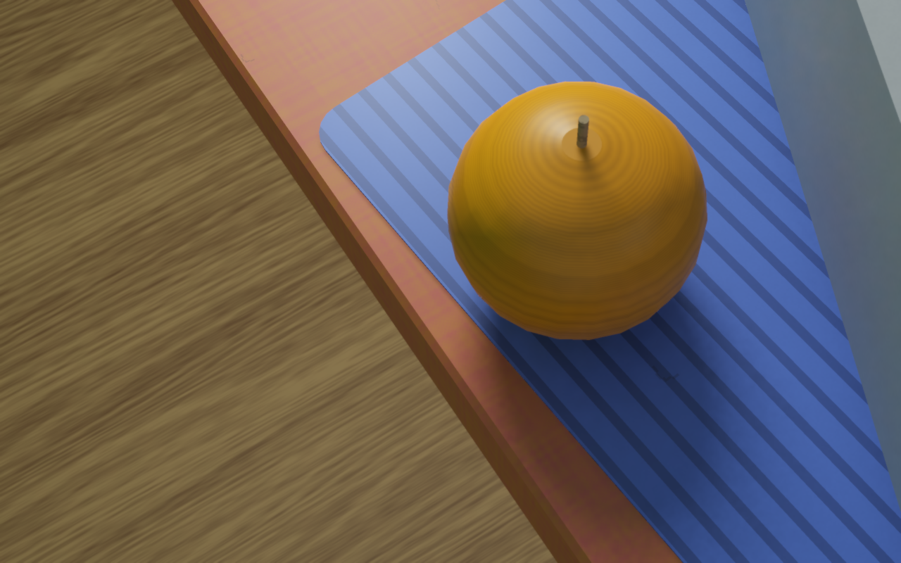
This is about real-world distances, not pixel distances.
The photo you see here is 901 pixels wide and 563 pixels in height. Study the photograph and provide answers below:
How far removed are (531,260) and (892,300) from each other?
0.290 feet

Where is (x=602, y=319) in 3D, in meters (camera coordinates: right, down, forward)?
(0.037, 0.009, 0.325)

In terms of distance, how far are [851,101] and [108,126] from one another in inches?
45.46

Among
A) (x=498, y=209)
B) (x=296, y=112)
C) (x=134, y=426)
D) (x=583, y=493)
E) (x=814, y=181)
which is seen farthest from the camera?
(x=134, y=426)

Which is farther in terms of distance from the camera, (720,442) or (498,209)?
(720,442)

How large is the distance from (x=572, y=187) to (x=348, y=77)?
11.9 centimetres

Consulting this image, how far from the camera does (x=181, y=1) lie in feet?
1.444

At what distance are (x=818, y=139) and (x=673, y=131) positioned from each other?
54mm

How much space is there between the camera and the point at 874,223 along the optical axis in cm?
32.4

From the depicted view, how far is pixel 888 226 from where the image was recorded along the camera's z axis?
0.315 meters

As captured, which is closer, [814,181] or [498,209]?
[498,209]

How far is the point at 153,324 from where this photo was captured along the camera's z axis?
1268 millimetres

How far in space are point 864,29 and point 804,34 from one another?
0.148ft

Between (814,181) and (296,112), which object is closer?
(814,181)

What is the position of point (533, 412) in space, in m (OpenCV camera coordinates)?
(0.022, 0.035, 0.350)

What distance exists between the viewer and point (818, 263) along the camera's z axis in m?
0.368

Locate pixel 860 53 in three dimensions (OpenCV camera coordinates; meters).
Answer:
(0.099, -0.055, 0.319)

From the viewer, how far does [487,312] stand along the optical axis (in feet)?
1.196

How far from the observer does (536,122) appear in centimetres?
32.1

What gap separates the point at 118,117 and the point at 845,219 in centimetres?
114.7

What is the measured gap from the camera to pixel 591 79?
1.315 ft

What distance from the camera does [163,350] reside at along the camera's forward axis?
125.5 cm

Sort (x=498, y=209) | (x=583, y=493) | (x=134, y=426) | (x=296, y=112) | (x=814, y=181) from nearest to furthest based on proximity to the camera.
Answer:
(x=498, y=209), (x=583, y=493), (x=814, y=181), (x=296, y=112), (x=134, y=426)
